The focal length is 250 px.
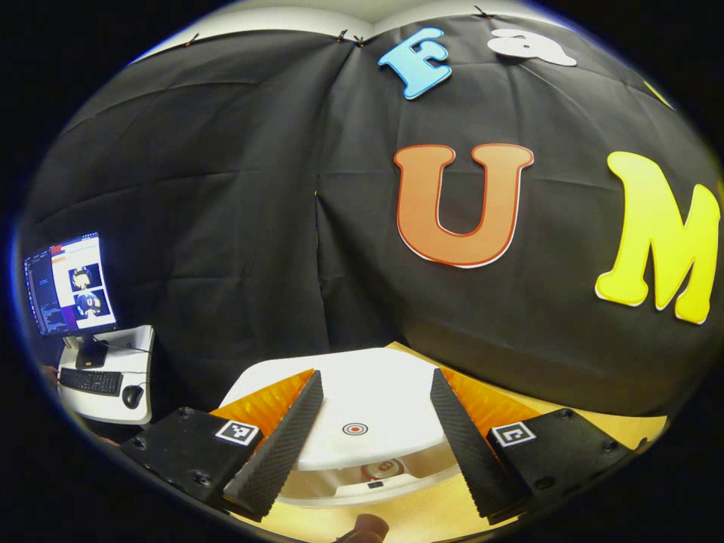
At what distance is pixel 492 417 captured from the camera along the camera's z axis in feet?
0.26

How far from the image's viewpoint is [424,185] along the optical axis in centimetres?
47.1

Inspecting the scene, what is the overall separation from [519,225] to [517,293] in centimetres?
14.1

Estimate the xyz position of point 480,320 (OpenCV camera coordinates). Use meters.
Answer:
(0.236, 0.114, 0.435)

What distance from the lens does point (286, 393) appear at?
0.12 m

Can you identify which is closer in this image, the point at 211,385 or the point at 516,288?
the point at 516,288

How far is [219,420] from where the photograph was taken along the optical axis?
0.226 ft

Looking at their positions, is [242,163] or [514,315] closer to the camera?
[514,315]

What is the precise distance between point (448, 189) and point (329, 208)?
1.151ft

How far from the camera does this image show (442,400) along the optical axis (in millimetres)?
118

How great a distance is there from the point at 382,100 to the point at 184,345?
43.50 inches

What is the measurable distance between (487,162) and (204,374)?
1.14 meters

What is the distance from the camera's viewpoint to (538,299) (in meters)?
0.34

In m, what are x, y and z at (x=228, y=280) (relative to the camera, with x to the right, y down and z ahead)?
(-0.416, 0.031, 0.671)

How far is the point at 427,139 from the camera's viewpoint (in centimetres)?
44.7

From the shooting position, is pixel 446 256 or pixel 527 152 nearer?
pixel 527 152

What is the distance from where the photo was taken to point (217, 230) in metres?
0.62

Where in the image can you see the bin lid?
(364,407)
